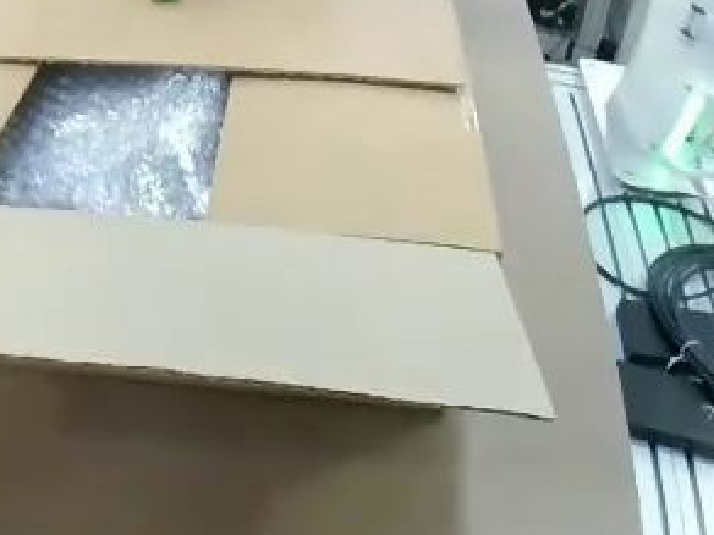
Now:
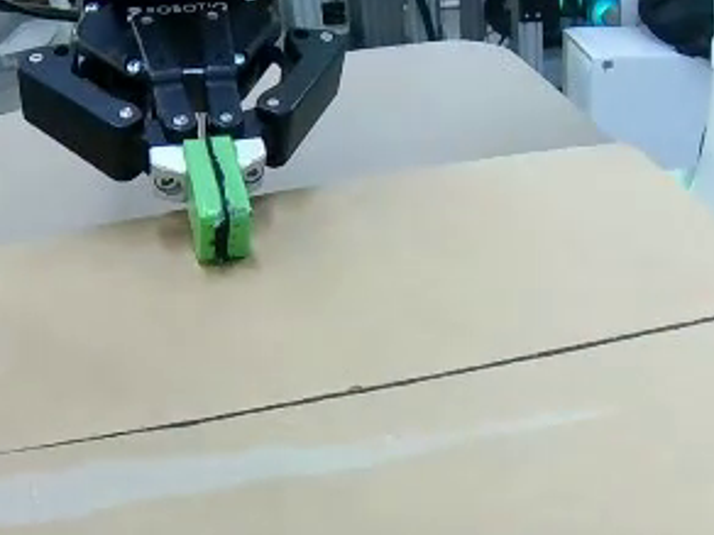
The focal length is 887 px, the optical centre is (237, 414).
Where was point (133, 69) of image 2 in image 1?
out of view
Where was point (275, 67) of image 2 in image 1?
out of view
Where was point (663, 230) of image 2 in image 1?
[418, 41]
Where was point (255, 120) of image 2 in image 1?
out of view
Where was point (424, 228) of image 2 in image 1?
[277, 7]
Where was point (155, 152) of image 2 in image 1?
out of view
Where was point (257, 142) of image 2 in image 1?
out of view
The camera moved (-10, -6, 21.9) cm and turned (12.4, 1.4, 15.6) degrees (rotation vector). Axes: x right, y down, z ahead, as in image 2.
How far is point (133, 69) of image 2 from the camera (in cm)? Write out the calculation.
Match in image 1: out of view, so can't triangulate
Depth: about 30.2 cm
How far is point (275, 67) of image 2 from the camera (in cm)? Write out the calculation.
Match in image 1: out of view, so can't triangulate
Depth: about 33.2 cm
